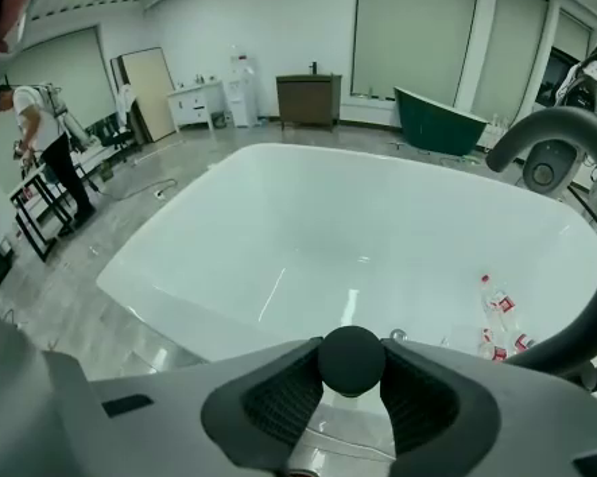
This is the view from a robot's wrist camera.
Roughly how far is the point at (409, 236) from the white bathtub at (318, 228) in the actual scene? Use a full sentence.

From the point at (409, 236) to the white bathtub at (318, 228) it is 0.42 m.

the point at (294, 297) vs the point at (325, 115), which is further away
Use a full sentence.

From the camera's viewpoint, the farther of the point at (294, 297) and the point at (325, 115) is the point at (325, 115).

Depth estimate for the white bathtub at (318, 228), please. Use a full sentence.

The white bathtub at (318, 228) is at a depth of 0.98 m.

